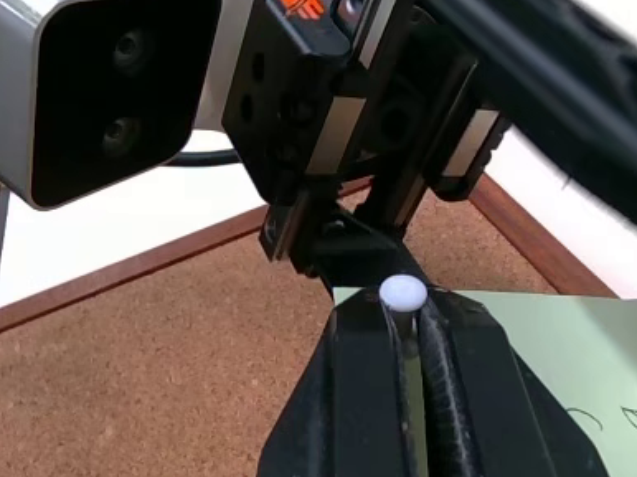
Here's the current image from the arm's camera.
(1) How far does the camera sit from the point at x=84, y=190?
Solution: 11.8 centimetres
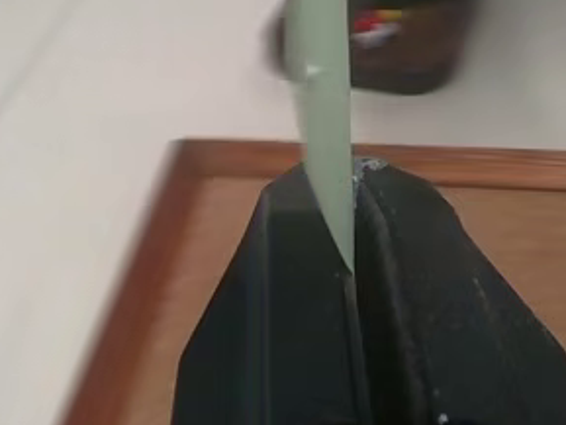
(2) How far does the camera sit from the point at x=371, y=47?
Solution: 33.7 centimetres
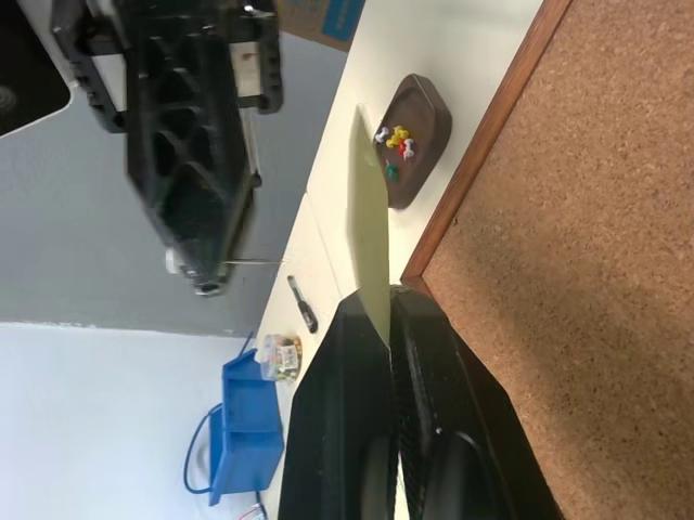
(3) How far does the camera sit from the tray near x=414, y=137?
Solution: 33.5 centimetres
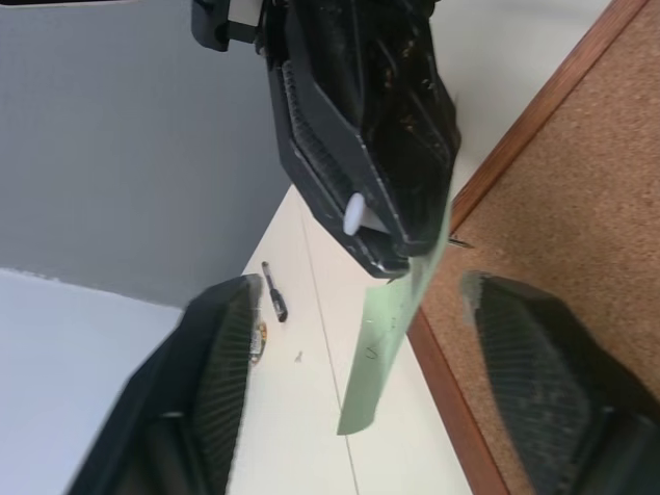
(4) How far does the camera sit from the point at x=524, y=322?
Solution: 7.6 centimetres
